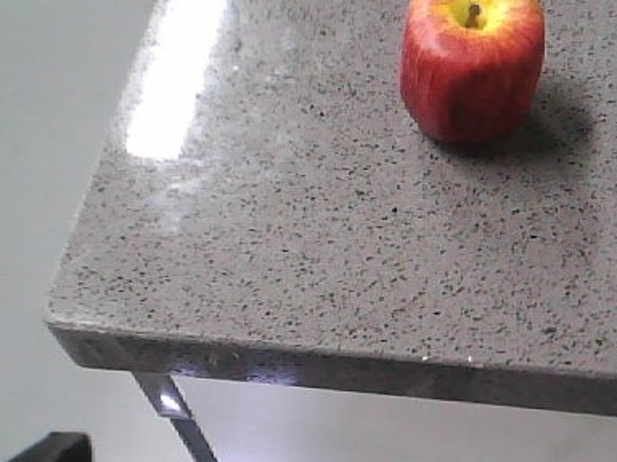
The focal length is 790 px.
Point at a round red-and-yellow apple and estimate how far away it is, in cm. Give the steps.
Location: (474, 23)
Edges: (404, 47), (542, 64)
Size in pixels = √((542 - 404)² + (64 - 47)²) = 139 px
Real size ≈ 6.0 cm
Depth = focal length × real size / size in pixels = 790 × 6.0 / 139 = 34.1 cm
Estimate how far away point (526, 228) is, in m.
0.357
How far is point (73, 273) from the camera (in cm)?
34.5
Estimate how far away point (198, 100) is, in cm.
40.1
